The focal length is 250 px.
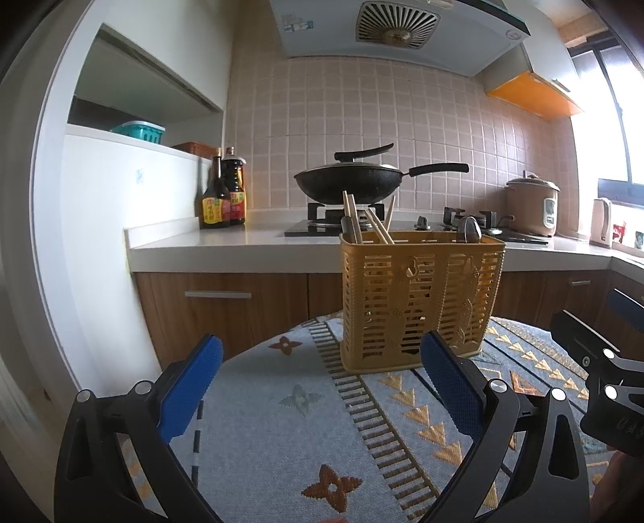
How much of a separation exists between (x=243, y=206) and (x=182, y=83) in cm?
52.2

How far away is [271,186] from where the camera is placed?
959mm

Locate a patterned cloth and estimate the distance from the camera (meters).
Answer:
(282,423), 0.190 meters

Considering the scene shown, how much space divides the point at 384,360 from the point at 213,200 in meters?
0.692

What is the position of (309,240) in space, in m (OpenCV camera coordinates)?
(-0.023, -0.049, 0.452)

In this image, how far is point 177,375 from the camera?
0.232ft

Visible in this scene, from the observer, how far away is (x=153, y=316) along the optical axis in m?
0.466

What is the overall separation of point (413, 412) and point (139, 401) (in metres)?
0.222

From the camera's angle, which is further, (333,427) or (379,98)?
(379,98)

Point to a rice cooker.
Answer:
(531,209)

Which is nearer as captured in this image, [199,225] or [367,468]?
[367,468]

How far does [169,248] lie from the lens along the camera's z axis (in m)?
0.415

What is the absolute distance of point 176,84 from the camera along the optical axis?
530 mm

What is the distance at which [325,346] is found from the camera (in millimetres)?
312

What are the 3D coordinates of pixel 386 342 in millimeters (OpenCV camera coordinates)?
(68, 80, 248)

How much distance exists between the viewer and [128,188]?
404mm

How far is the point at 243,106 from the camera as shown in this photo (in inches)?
34.11

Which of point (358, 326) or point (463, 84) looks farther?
point (463, 84)

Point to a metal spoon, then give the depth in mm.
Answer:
(469,229), 264 mm

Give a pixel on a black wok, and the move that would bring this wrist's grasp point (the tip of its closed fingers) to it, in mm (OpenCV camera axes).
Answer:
(348, 180), offset (65, -245, 448)

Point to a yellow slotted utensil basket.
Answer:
(419, 298)

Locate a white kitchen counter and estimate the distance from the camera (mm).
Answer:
(241, 245), 412 mm

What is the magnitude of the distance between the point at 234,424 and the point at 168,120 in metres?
1.178
